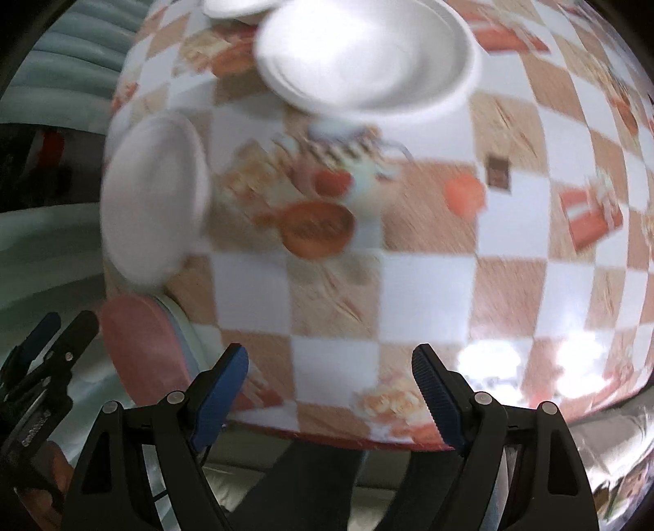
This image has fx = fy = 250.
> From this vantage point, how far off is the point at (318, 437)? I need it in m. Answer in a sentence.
Seen from the camera, the point at (318, 437) lies at a depth of 0.257 meters.
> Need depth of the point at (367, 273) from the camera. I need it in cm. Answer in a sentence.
The depth of the point at (367, 273) is 20.8 centimeters.
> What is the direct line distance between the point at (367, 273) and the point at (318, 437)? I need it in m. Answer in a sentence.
The distance of the point at (367, 273) from the point at (318, 437) is about 0.205 meters.
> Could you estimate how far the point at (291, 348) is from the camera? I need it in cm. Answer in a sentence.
From the lens, the point at (291, 348) is about 23.8 centimeters away.
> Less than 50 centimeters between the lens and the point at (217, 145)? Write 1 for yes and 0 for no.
1
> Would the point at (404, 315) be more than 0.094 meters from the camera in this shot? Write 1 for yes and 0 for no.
1
